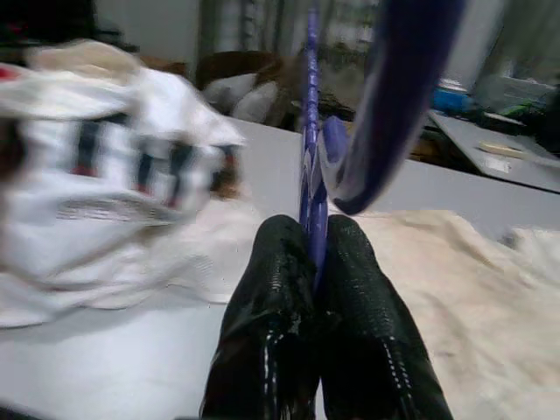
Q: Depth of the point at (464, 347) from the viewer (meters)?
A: Approximately 0.306 m.
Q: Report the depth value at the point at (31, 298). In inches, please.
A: Approximately 9.7 in.
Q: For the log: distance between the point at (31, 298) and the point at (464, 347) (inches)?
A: Approximately 13.6 in.
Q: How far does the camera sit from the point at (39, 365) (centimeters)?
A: Approximately 23.0 cm.
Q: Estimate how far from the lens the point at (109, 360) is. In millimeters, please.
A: Approximately 242 mm.
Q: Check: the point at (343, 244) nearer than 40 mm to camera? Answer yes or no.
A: No.
